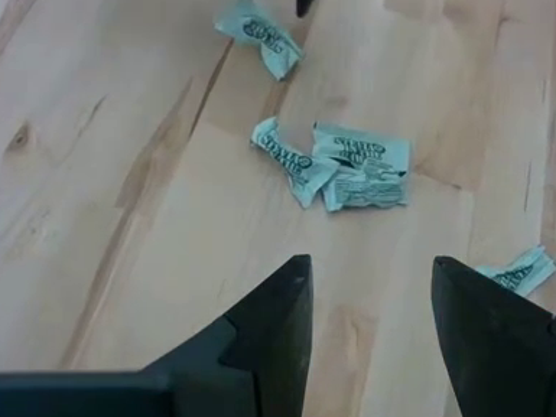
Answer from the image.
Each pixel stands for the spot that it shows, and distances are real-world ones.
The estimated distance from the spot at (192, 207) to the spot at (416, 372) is six inches.
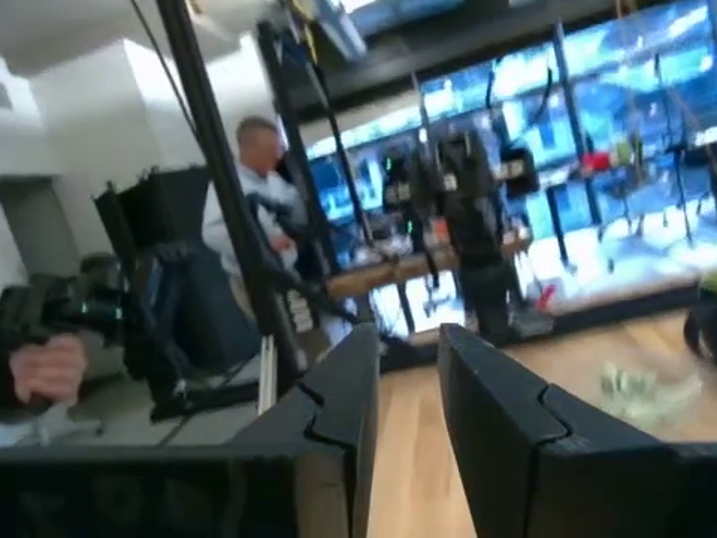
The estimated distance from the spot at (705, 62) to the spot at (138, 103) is one hundred ninety inches.
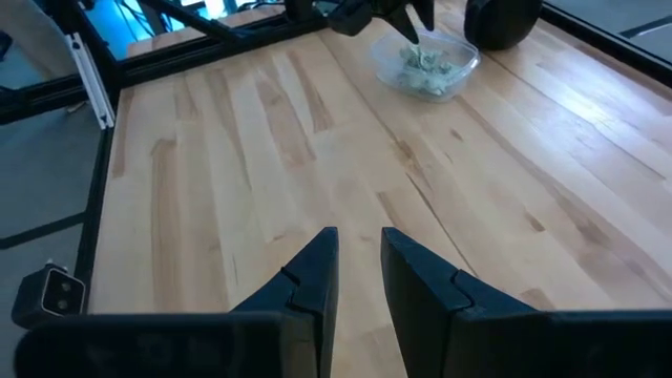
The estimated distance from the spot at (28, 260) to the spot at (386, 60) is seventy inches.
